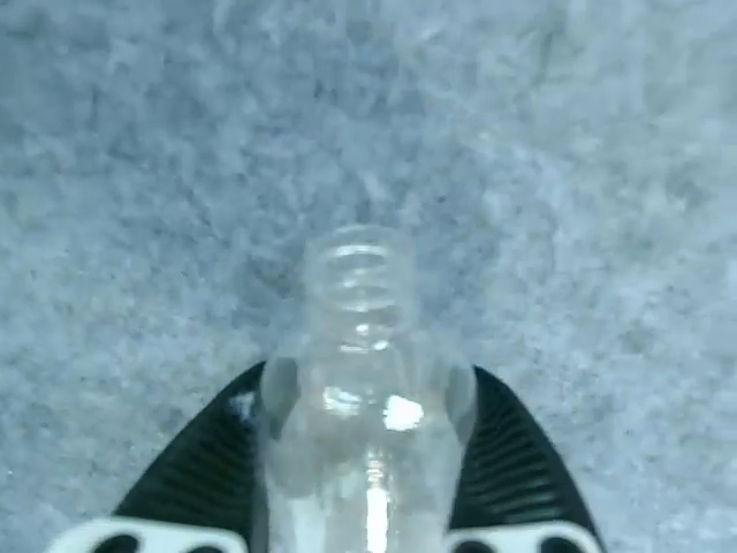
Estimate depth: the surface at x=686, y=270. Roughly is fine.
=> about 11 cm
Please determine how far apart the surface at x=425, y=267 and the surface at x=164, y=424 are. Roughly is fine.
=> about 9 cm
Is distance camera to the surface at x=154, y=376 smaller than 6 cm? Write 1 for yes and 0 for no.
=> 0
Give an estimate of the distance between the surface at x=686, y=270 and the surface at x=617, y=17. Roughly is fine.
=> about 5 cm
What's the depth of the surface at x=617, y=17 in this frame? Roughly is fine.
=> about 9 cm
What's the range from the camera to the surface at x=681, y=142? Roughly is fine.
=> about 9 cm
